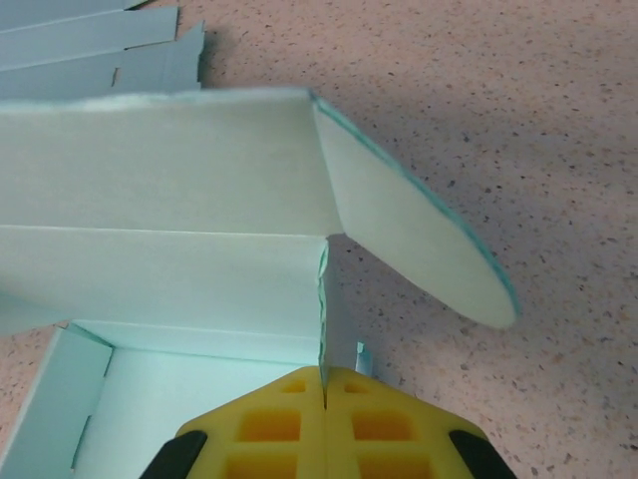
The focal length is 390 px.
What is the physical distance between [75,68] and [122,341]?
0.253m

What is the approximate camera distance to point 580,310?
0.191 metres

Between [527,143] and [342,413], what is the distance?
218 millimetres

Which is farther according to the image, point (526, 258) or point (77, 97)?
point (77, 97)

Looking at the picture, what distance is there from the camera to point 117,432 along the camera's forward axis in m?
0.198

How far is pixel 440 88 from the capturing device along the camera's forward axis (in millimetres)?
253

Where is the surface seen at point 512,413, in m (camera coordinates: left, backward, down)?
(-0.090, -0.181, 0.080)

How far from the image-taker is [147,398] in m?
0.203

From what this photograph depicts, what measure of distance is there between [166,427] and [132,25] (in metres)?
0.319

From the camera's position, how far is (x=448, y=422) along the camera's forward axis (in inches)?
2.56

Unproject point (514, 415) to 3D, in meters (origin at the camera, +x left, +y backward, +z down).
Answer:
(-0.091, -0.181, 0.080)

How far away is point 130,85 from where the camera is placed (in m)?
0.304

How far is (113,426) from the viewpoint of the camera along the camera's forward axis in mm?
199

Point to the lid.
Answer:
(159, 160)

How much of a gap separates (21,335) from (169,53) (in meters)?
0.230

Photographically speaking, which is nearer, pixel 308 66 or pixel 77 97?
pixel 308 66

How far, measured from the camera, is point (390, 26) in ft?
0.918

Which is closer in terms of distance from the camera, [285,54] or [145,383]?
[145,383]
